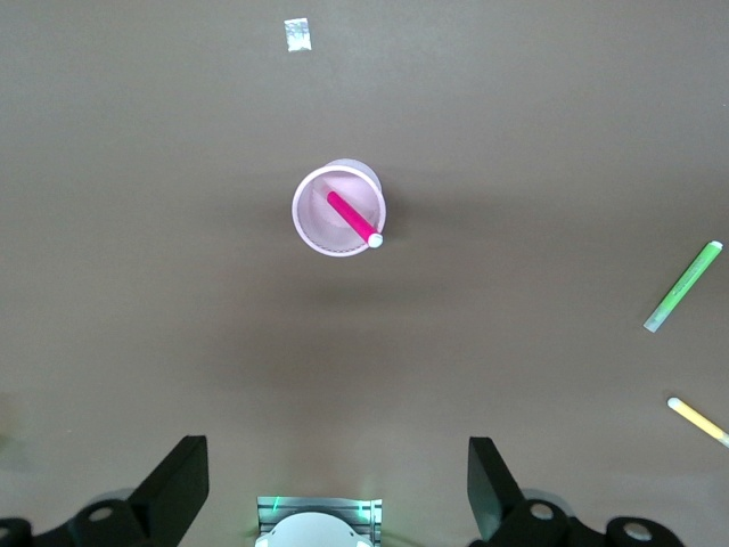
Seen from the camera, the surface at x=117, y=19 lies at a depth of 44.7 cm.
The surface at x=186, y=90 lies at a distance from the pink cup at x=306, y=222 of about 19.3 cm.
From the lens, the surface at x=171, y=210 is about 52.6 cm away.
In the comparison between the surface at x=186, y=90 and the surface at x=93, y=259, the closer to the camera is the surface at x=186, y=90.
Measured from the camera, the pink cup at x=306, y=222 is 47.6 cm away.
The vector from the surface at x=117, y=19 to the surface at x=424, y=408 has a length of 59.4 cm.
